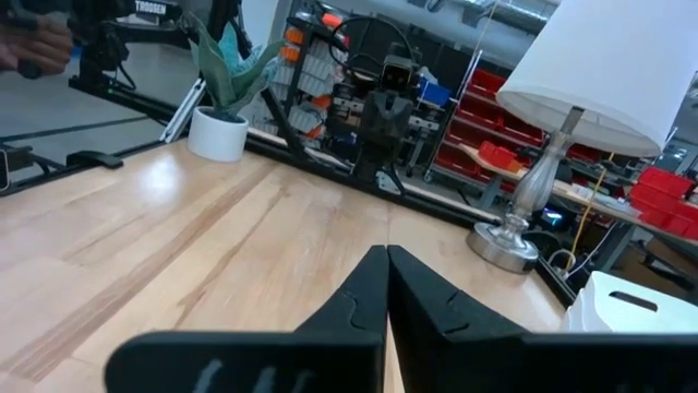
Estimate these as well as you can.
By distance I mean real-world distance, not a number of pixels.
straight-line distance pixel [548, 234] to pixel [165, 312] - 0.707m
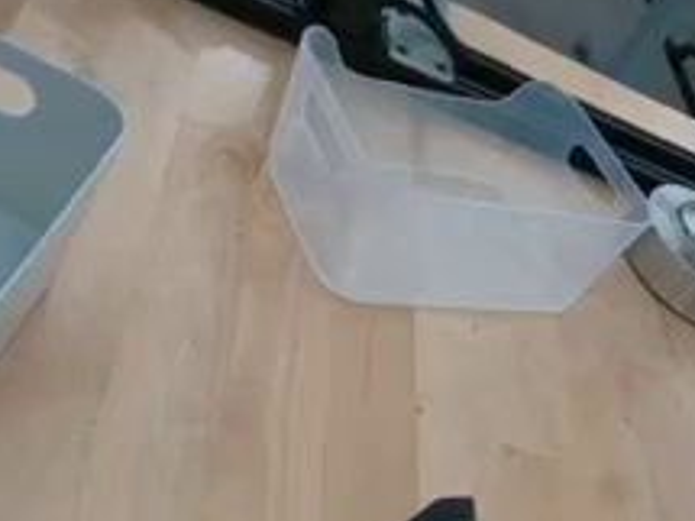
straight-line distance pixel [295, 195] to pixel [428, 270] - 0.080m
